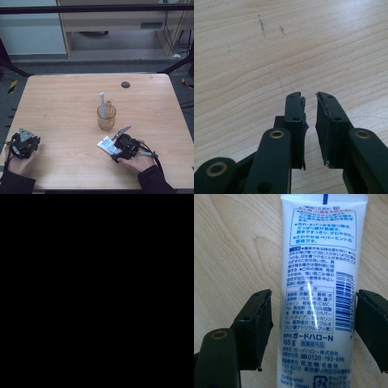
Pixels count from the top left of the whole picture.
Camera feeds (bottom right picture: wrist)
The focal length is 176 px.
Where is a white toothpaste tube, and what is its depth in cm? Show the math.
Pixel: (318, 255)
Edge pixels: (282, 290), (356, 291)
Size in the image = √((356 − 282)² + (291 − 290)²) = 74 px
Real size ≈ 4.0 cm
Distance = focal length × real size / size in the image = 176 × 4.0 / 74 = 9.5 cm
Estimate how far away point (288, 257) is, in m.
0.11
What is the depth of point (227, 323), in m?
0.12
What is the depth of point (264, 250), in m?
0.13
